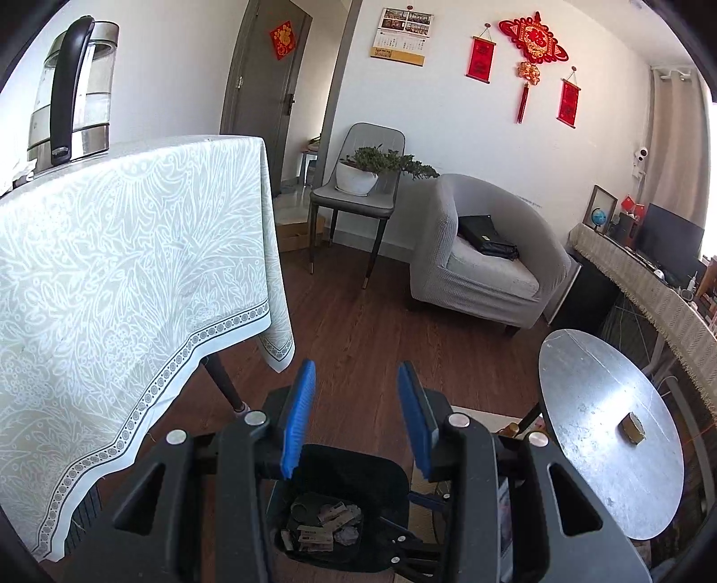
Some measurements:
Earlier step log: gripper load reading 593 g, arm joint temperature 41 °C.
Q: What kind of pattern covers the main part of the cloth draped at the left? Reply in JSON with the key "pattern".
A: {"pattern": "leafy floral"}
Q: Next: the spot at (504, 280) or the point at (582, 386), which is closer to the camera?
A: the point at (582, 386)
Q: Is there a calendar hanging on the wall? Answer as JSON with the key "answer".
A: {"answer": "yes"}
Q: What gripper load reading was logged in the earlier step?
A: 593 g
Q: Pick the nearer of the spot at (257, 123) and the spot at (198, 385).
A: the spot at (198, 385)
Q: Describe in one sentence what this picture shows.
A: A gripper with blue-tipped fingers is held over a dark bin in a living room with cloth-covered furniture, seating, a potted plant and red wall decorations.
